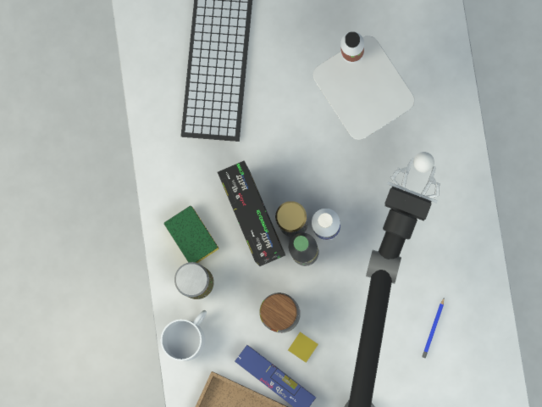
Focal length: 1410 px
- Depth estimate for the sponge at pixel (x=190, y=235), please. In centimeters, please. Just the number.
= 307
- Given the spot at (x=155, y=385) and the pencil at pixel (x=433, y=329), return the one closer to the camera.
= pencil at pixel (x=433, y=329)
- what is distance of the tile at pixel (x=302, y=347) to the camera
In centimeters, please. Just the number.
= 305
- Checking: how far is the bottle at pixel (x=326, y=224) from my camera right now in centimeters? Just the number.
= 295
- Depth of the spot at (x=107, y=376) from the viewer in centimeters? Just the number.
= 396
- How far is the spot at (x=273, y=400) from me, looking through this camera in centimeters? Just the number.
= 302
